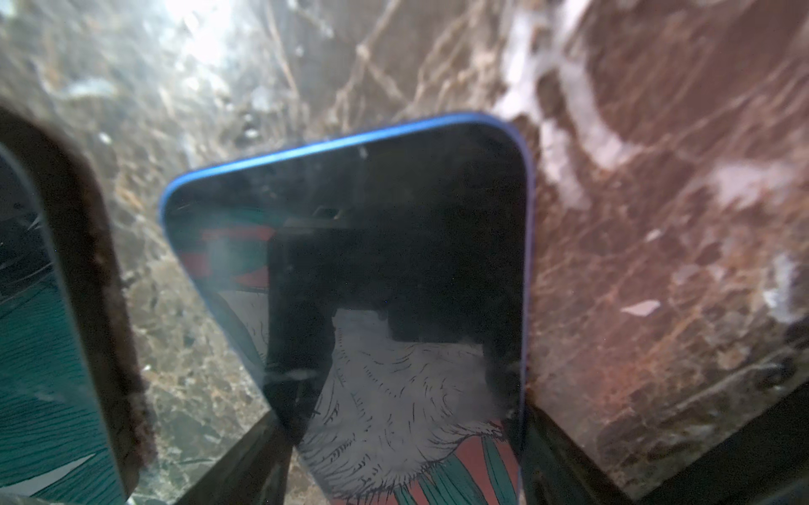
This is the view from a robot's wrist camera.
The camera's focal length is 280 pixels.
<question>The phone at [352, 246] sideways from the fingers: how far?</question>
<answer>11 mm to the left</answer>
<question>In this wrist-cam shot, should you move up or down to point straight at the phone at [352, 246]?</question>
<answer>up</answer>
